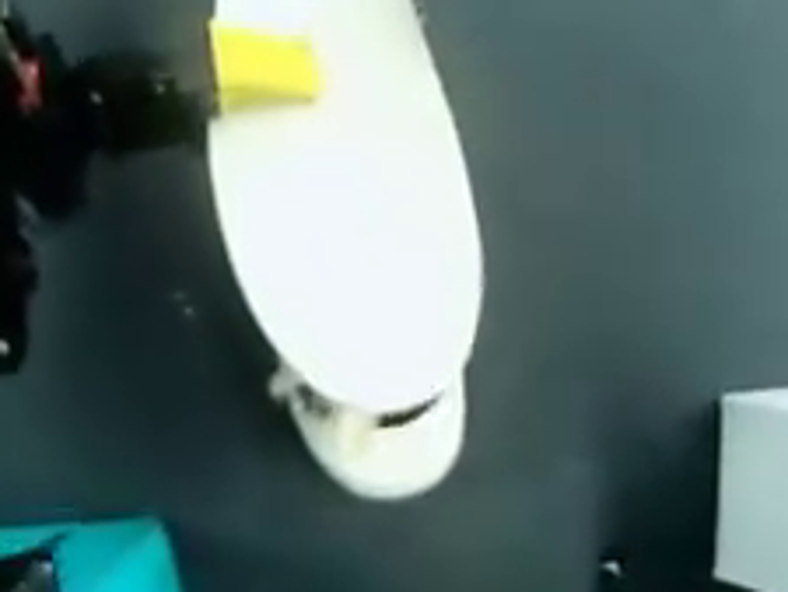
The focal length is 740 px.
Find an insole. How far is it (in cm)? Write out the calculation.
Location: (341, 148)
Edges: (208, 139), (442, 92)
Span in the image = sqrt((442 - 208)^2 + (139 - 92)^2) = 239 px
Physical span ≈ 8.1 cm
Depth = focal length * physical span / span in the image = 740 * 8.1 / 239 = 25.1 cm
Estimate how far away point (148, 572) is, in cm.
40.0
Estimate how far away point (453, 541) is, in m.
0.441
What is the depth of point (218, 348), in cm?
45.2
